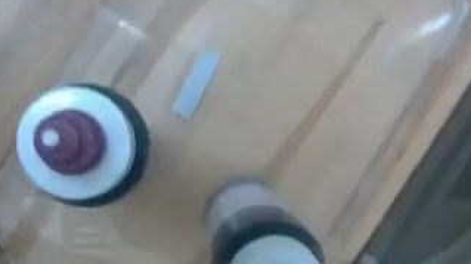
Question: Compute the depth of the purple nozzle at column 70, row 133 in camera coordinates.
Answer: Estimated at 11.1 cm.

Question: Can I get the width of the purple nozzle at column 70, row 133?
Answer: Just about 1.6 cm.

